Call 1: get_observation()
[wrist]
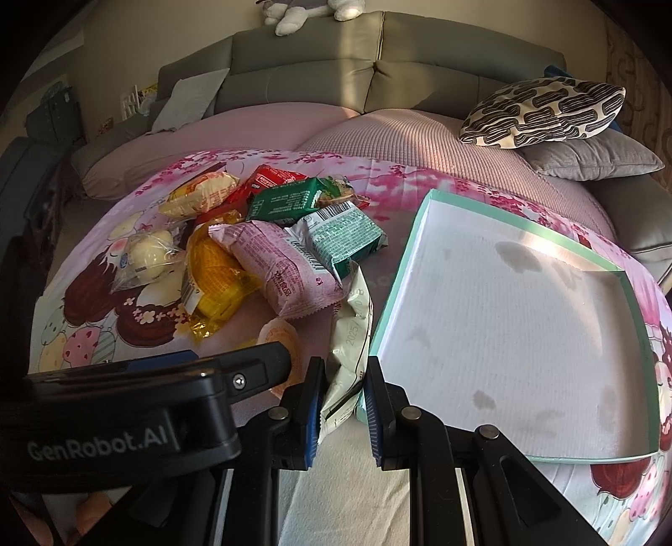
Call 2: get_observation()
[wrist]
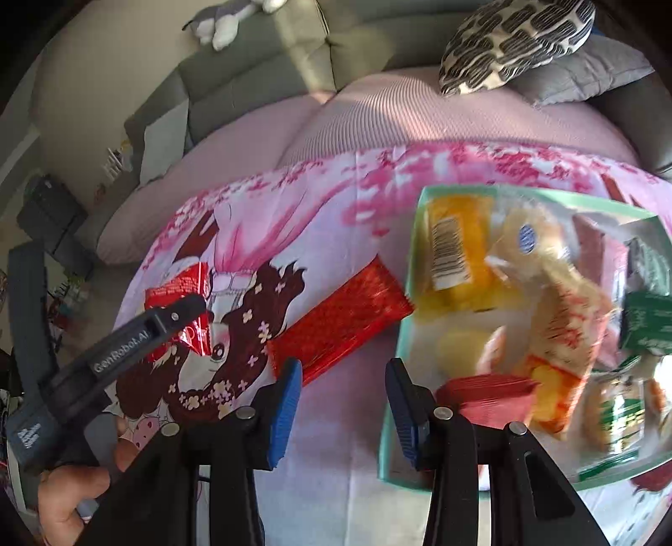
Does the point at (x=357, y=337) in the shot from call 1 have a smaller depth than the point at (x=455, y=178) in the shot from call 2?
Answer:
Yes.
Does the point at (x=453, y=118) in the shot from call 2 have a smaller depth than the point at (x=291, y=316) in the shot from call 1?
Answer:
No.
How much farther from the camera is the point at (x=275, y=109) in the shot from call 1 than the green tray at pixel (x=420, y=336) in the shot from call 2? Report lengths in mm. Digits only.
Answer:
561
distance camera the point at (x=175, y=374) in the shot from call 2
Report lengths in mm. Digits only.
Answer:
248
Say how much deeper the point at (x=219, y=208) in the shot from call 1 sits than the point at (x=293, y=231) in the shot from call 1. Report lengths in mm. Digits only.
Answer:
39
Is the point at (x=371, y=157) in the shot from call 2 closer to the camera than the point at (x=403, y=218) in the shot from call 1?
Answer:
No.
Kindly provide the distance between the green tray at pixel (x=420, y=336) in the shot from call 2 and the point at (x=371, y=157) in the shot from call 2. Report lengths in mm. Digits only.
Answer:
261
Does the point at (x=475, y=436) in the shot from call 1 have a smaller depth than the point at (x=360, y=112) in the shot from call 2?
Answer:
Yes.
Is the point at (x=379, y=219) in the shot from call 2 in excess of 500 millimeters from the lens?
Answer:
No.
